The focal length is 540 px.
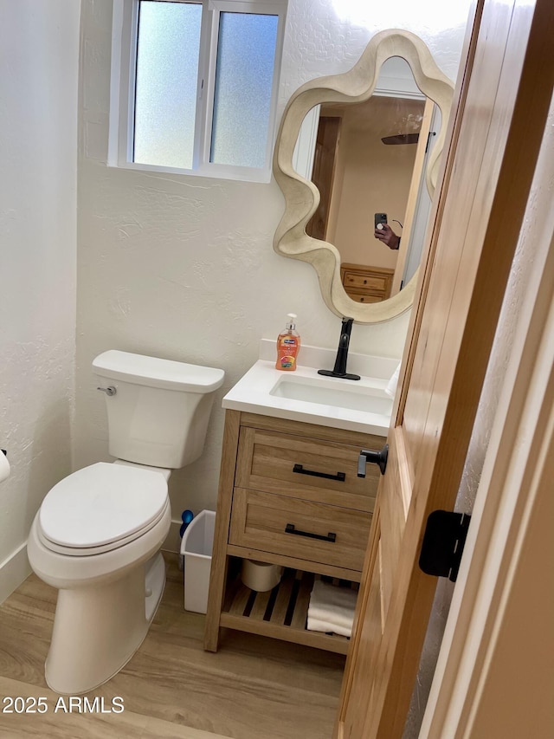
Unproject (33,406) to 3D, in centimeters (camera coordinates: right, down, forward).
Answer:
(-85, 13, 189)

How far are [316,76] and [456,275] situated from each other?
55.7 inches

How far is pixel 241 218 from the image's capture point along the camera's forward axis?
6.28ft

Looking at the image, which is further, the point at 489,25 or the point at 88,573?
the point at 88,573

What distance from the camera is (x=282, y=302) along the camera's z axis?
77.3 inches

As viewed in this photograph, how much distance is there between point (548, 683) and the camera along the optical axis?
0.50m

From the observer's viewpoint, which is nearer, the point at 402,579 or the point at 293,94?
the point at 402,579

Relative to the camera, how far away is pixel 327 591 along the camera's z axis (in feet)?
5.76

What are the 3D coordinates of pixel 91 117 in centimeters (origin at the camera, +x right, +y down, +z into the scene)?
(-65, -89, 191)

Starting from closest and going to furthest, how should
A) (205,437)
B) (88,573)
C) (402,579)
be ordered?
1. (402,579)
2. (88,573)
3. (205,437)

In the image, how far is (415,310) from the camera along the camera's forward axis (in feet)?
3.28

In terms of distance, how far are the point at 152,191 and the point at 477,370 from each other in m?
1.67

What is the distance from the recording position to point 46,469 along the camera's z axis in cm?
203

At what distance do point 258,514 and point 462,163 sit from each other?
1.15 meters

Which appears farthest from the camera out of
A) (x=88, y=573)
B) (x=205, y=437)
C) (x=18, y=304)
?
(x=205, y=437)

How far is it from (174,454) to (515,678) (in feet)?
4.99

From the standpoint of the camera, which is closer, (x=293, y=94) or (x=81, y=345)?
(x=293, y=94)

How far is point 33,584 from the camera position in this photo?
1959 mm

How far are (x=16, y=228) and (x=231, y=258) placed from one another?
70 cm

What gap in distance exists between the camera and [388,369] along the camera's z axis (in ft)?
6.38

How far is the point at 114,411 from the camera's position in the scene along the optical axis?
1.90 metres

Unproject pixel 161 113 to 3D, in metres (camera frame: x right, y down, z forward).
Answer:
(-0.43, -0.94, 2.00)

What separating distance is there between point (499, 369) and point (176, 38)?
74.4 inches
